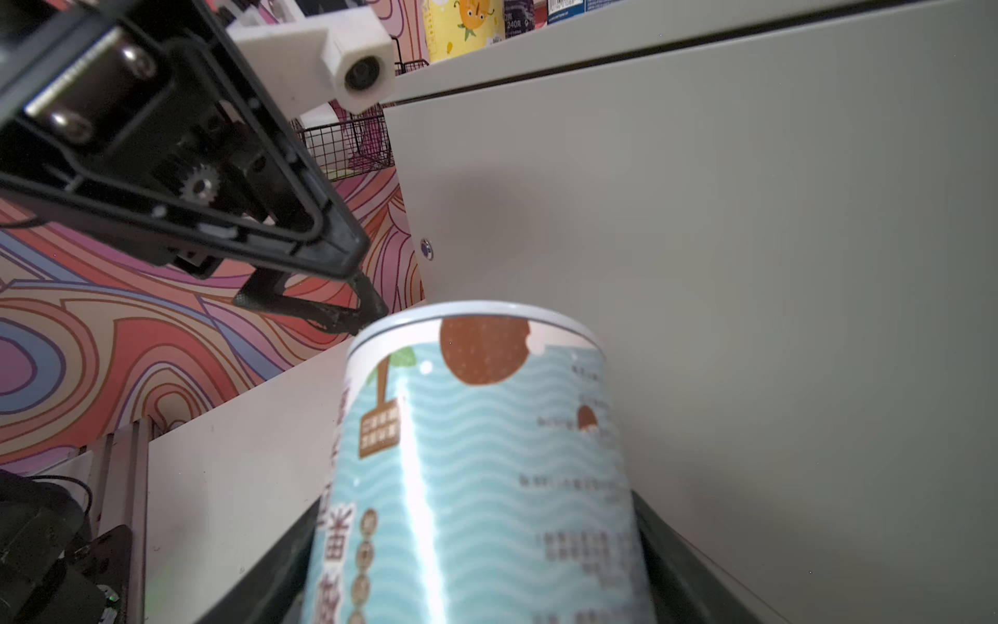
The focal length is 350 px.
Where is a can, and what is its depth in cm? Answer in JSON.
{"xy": [476, 521], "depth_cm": 5.8}
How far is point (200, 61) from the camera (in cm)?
9.5
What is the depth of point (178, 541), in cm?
35.6
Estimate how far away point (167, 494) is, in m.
0.41
